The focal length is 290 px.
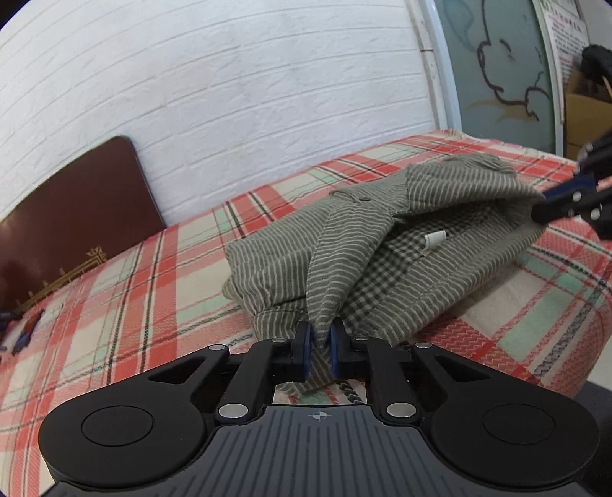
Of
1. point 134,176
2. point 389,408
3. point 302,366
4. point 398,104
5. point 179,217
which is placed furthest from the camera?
point 398,104

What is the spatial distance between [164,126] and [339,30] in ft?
1.59

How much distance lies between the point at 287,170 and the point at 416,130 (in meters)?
0.41

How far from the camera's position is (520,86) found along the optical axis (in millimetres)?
801

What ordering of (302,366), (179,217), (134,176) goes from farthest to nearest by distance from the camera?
1. (179,217)
2. (134,176)
3. (302,366)

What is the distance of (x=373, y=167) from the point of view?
51.2 centimetres

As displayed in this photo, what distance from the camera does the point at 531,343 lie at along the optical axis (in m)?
0.14

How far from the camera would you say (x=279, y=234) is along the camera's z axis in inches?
9.84

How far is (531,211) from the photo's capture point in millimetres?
172

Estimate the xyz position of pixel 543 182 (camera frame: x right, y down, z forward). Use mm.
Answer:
(333, -112, 311)

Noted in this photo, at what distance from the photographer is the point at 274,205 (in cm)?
48.3

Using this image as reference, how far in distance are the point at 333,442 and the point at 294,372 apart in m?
0.05

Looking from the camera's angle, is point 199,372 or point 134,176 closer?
point 199,372

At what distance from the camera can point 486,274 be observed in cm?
16.3

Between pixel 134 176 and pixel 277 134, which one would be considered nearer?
pixel 134 176

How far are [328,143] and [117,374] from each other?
25.34 inches

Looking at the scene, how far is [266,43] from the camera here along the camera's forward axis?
1.671ft

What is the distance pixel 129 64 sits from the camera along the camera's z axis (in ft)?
1.34

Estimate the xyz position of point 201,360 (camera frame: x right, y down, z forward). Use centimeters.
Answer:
(-3.8, 3.3, 8.5)

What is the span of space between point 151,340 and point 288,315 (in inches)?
7.33

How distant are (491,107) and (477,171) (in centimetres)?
92.2

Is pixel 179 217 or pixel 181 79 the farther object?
pixel 179 217

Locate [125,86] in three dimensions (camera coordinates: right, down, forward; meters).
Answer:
(-0.413, -0.371, 0.429)
